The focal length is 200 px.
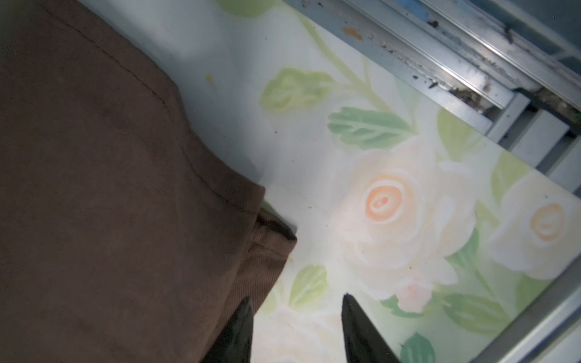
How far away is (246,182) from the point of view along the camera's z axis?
12.7 centimetres

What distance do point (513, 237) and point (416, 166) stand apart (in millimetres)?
74

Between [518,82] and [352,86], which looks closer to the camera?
[352,86]

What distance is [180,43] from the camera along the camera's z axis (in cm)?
11.9

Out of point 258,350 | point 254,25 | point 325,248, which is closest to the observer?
point 254,25

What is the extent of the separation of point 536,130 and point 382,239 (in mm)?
115

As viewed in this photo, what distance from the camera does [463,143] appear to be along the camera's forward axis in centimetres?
11.7

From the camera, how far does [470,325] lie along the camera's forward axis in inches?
5.54

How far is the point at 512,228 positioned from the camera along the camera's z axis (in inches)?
4.91

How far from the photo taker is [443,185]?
12.3 cm

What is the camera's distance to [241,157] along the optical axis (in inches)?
5.10

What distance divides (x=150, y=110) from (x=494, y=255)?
0.757 ft

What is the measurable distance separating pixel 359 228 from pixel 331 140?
5.6 cm

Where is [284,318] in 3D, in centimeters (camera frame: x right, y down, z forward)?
(-0.7, 9.1, 15.2)

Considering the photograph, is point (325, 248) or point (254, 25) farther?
point (325, 248)

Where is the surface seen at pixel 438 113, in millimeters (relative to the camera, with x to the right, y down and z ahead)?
(81, -39, 115)

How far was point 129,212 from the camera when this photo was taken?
0.458 ft

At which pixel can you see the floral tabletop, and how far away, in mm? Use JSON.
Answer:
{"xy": [392, 220], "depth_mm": 130}
